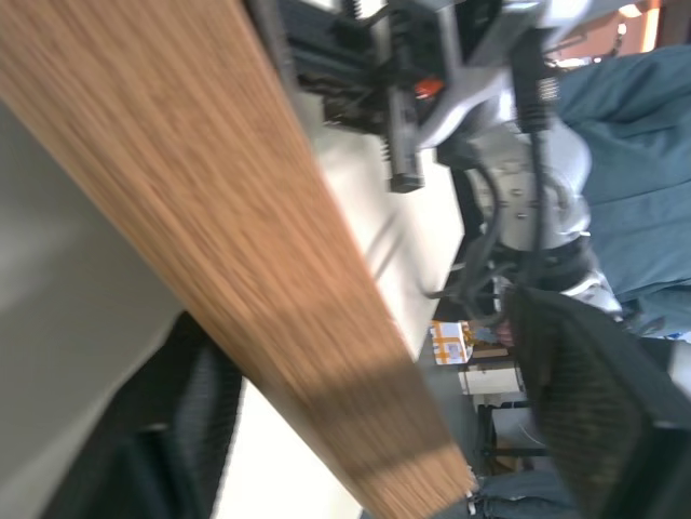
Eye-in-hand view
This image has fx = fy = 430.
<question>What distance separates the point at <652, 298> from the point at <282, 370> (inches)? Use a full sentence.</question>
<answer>Between the point at <652, 298> and the point at <282, 370>, the distance is 38.5 in.</answer>
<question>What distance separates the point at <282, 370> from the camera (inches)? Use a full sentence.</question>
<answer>Along the camera's viewing axis, the point at <282, 370> is 2.8 in out.</answer>
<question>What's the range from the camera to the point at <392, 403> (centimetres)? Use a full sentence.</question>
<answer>In this image, the depth of the point at <392, 403> is roughly 8.0 cm.</answer>
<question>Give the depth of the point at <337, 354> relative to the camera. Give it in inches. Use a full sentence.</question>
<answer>In this image, the depth of the point at <337, 354> is roughly 2.8 in.</answer>
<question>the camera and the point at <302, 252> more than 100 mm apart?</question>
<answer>no</answer>
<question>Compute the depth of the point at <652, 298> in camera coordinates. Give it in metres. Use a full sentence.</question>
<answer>Along the camera's viewing axis, the point at <652, 298> is 0.829 m out.</answer>
